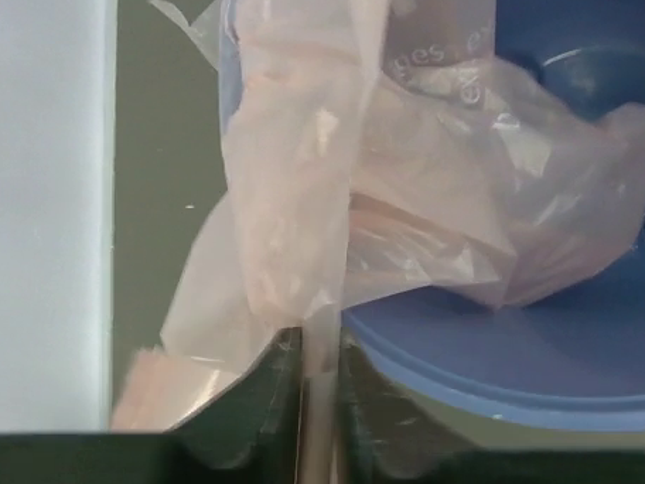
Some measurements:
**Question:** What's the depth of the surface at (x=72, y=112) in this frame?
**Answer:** 24.9 inches.

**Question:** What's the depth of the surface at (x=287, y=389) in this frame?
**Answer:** 4.0 inches.

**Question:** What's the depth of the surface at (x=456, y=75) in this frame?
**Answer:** 10.7 inches.

